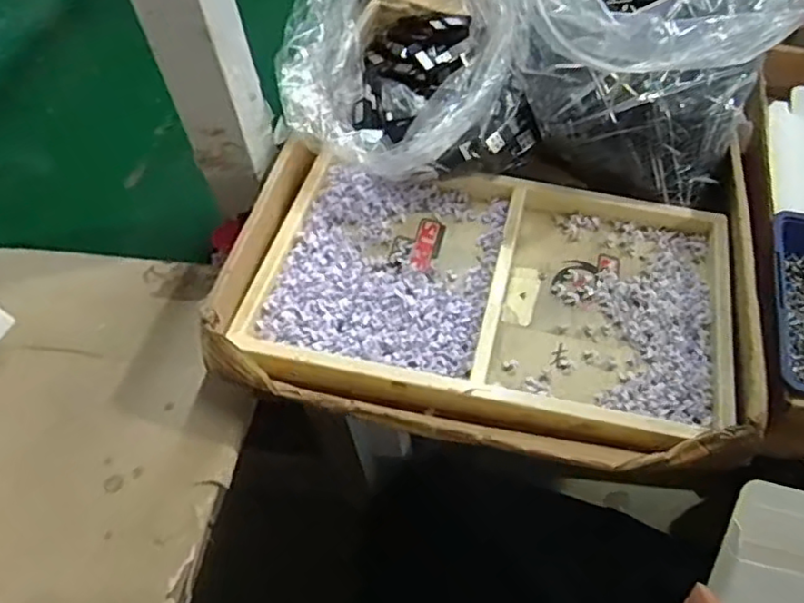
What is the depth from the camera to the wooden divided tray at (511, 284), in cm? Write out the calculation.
Edges: (229, 325), (735, 414)
Physical size across the view: about 36.7 cm
Size in pixels = sqrt((735 - 229)^2 + (414 - 325)^2) = 514 px
Focal length: about 640 px
Distance from the camera = focal length * physical size / size in pixels = 640 * 36.7 / 514 = 45.7 cm
